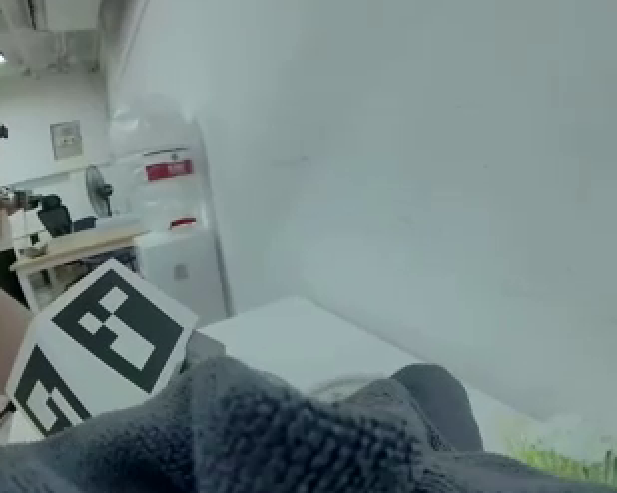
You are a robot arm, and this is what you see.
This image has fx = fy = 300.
Measured in 3D, the distance from point <136, 104> to point <536, 400> is 54 in.
Measured in 3D, the distance from point <52, 264> to point <76, 50> is 141 in.
Measured in 3D, the distance from point <128, 176> to point <574, 222> is 50 in.
The distance from the camera to point <76, 50> minus the distance to point <574, 222> comes out to 109 in.
The distance between the lens and point <128, 176> is 42 in.
The difference in camera distance, point <52, 264> minus point <136, 104>, is 13 in.
The estimated depth of point <420, 324> from the camera is 19 in.
